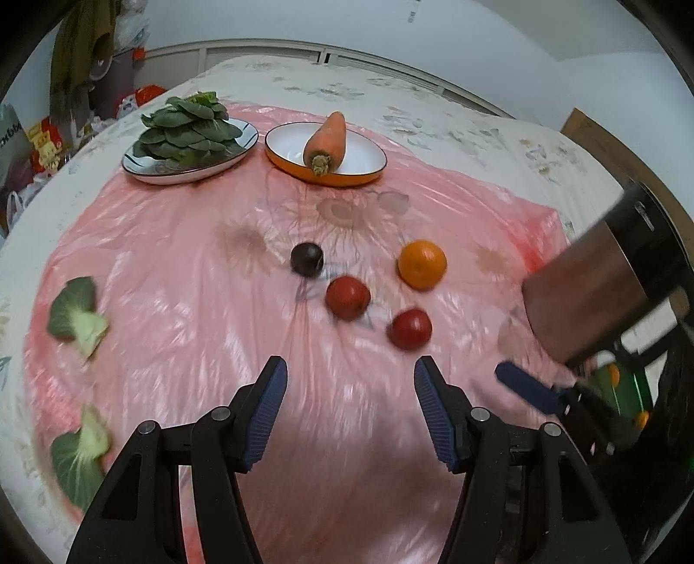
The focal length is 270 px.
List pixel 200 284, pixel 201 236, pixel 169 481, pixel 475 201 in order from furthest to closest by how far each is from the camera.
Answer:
pixel 475 201, pixel 201 236, pixel 200 284, pixel 169 481

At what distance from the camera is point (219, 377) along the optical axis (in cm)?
14.6

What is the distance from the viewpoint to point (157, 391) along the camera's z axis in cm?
12.5

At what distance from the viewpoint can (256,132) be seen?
29.9 centimetres

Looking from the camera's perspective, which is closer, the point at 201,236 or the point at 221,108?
the point at 201,236

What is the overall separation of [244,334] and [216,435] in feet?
0.355

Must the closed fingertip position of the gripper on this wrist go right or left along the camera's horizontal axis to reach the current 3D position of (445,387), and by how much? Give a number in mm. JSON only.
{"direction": "right", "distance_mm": 37}

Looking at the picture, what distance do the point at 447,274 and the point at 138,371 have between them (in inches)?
11.09

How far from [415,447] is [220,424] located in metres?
0.136

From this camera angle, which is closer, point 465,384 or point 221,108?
point 465,384

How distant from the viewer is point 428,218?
12.13 inches

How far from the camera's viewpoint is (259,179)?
263 millimetres

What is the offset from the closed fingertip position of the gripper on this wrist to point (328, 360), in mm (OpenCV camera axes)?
(-13, 11, 47)

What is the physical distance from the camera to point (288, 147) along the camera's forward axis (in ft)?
1.003

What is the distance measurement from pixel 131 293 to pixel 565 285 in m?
0.428

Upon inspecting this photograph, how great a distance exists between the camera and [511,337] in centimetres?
23.4

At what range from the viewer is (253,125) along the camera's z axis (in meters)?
0.330

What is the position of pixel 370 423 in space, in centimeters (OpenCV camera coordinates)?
(1.4, 8.5, 15.8)

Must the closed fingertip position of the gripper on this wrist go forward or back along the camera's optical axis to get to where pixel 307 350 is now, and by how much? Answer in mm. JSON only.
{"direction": "forward", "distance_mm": 46}

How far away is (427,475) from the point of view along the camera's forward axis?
0.142 metres

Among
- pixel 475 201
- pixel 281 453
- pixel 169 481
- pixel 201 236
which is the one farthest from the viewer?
pixel 475 201

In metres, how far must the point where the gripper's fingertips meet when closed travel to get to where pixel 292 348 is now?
0.057

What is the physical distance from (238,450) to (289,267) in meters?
0.163

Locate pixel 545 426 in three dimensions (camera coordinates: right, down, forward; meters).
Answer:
(0.065, 0.044, 0.062)

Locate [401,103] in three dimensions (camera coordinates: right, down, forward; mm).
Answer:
(171, -605, 679)

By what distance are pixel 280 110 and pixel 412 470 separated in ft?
1.686

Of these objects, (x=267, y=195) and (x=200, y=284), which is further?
(x=267, y=195)
